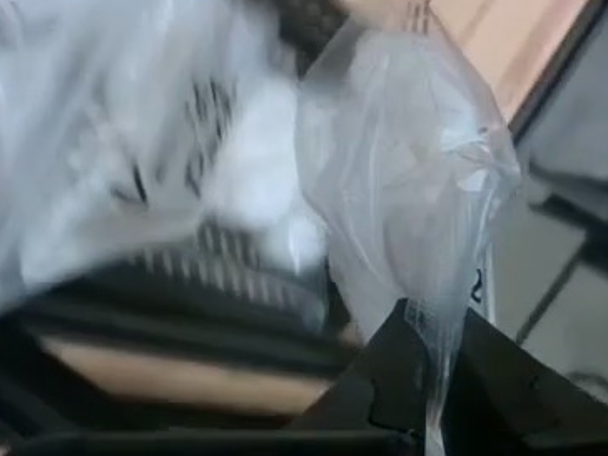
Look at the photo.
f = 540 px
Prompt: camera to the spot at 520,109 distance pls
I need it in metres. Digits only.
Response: 0.284

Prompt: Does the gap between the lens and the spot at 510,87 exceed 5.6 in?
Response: Yep

